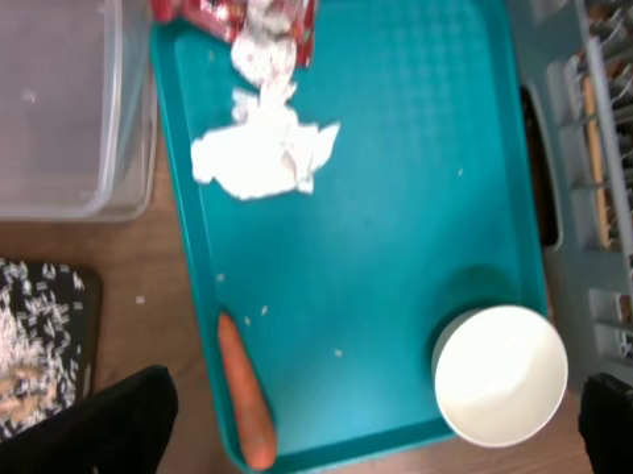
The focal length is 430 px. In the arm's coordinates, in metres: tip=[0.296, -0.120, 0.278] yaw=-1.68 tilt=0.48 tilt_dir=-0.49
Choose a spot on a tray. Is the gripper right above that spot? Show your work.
Tray: at (342, 269)
Going straight down, the gripper lands at: (316, 272)
Error right in the image ≈ 0.022 m
Error up in the image ≈ 0.002 m
Image right, in the arm's axes = (cos(yaw), sin(yaw)) = (cos(-1.68), sin(-1.68)) = (-0.109, -0.994)
Image up, in the arm's axes = (-sin(yaw), cos(yaw)) = (0.994, -0.109)
Move = error right × image right + error up × image up = 0.022 × (-0.109, -0.994) + 0.002 × (0.994, -0.109) = (0.000, -0.022) m
New position = tip + move = (0.296, -0.120) + (0.000, -0.022) = (0.296, -0.142) m
Length of the move = √(0.000² + (-0.022)²) = 0.022 m
Lined up (within 0.02 m)? 0.022 ≥ 0.02, so no
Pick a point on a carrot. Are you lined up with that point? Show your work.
Carrot: at (256, 432)
Going straight down, the gripper lands at: (316, 272)
Error right in the image ≈ -0.047 m
Error up in the image ≈ -0.127 m
Image right, in the arm's axes = (cos(yaw), sin(yaw)) = (cos(-1.68), sin(-1.68)) = (-0.109, -0.994)
Image up, in the arm's axes = (-sin(yaw), cos(yaw)) = (0.994, -0.109)
Move = error right × image right + error up × image up = -0.047 × (-0.109, -0.994) + (-0.127) × (0.994, -0.109) = (-0.121, 0.061) m
New position = tip + move = (0.296, -0.120) + (-0.121, 0.061) = (0.175, -0.059) m
Length of the move = √((-0.121)² + 0.061²) = 0.136 m
Lined up (within 0.02 m)? 0.136 ≥ 0.02, so no
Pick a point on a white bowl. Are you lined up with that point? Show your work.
White bowl: at (500, 368)
Going straight down, the gripper lands at: (316, 272)
Error right in the image ≈ 0.151 m
Error up in the image ≈ -0.077 m
Image right, in the arm's axes = (cos(yaw), sin(yaw)) = (cos(-1.68), sin(-1.68)) = (-0.109, -0.994)
Image up, in the arm's axes = (-sin(yaw), cos(yaw)) = (0.994, -0.109)
Move = error right × image right + error up × image up = 0.151 × (-0.109, -0.994) + (-0.077) × (0.994, -0.109) = (-0.093, -0.142) m
New position = tip + move = (0.296, -0.120) + (-0.093, -0.142) = (0.203, -0.262) m
Length of the move = √((-0.093)² + (-0.142)²) = 0.170 m
Lined up (within 0.02 m)? 0.170 ≥ 0.02, so no
